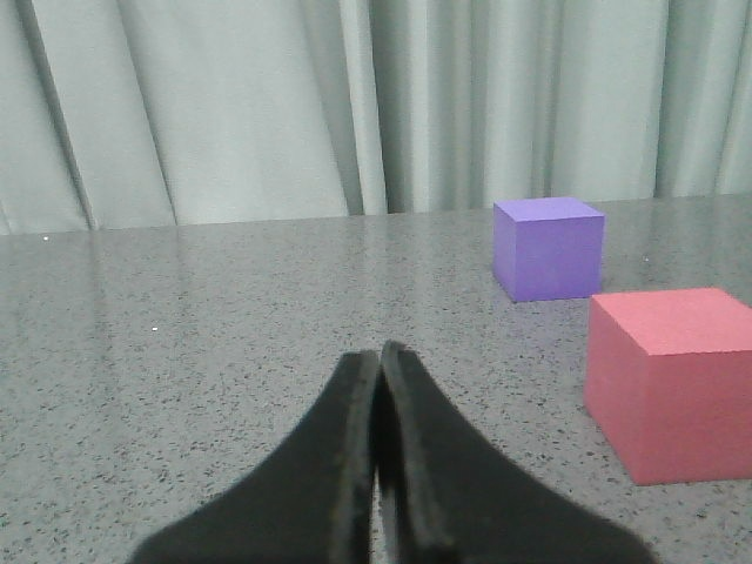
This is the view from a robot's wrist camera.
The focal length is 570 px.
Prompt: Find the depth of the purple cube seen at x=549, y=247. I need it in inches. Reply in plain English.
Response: Measured from the camera, the purple cube seen at x=549, y=247 is 15.5 in away.

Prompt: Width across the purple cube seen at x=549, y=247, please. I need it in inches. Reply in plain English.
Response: The real-world width of the purple cube seen at x=549, y=247 is close to 3.2 in.

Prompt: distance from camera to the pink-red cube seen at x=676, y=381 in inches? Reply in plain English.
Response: The pink-red cube seen at x=676, y=381 has a depth from the camera of 8.5 in.

